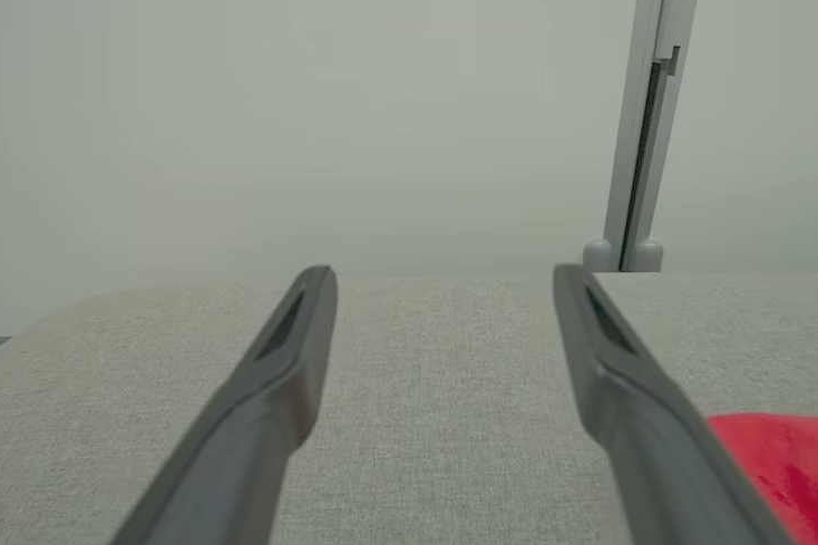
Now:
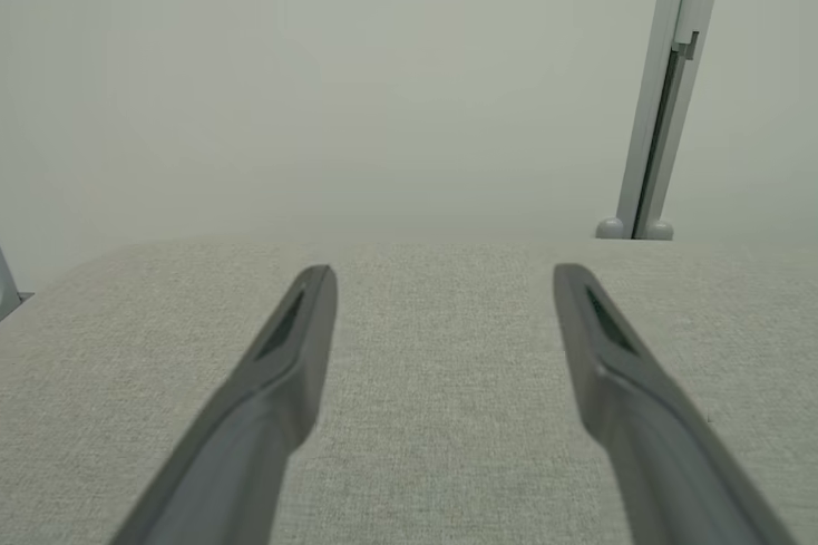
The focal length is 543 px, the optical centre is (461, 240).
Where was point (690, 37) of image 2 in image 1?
[671, 52]
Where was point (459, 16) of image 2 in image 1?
[431, 39]
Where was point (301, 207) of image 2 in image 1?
[277, 241]
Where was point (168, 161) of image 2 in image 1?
[138, 198]
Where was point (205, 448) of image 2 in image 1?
on the gripper
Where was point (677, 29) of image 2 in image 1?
[657, 43]
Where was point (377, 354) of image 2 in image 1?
[330, 435]
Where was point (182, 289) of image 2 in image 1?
[129, 357]
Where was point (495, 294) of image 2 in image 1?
[464, 352]
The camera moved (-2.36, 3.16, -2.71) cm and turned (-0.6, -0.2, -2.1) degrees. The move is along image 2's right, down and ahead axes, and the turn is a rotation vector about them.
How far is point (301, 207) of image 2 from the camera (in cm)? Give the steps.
In image 1: (277, 241)
Lens distortion: small
With the camera's turn undone = (277, 241) rotated by (0.6, 0.2, 2.1) degrees = (279, 229)
Parallax in x = 279 - 301 = -22 px
Pixels from centre = 279 - 461 = -182 px
Depth = (focal length · move right - pixels from centre · move ahead) / parallax = (543 · (-2.36) - (-182) · (-2.71)) / (-22) = (-1281.48 - 493.22) / (-22) = -1774.7 / (-22) = 80.7 cm
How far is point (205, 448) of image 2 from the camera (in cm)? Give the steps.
In image 1: it moves with the camera, so can't triangulate
Estimated depth ≈ 6.6 cm
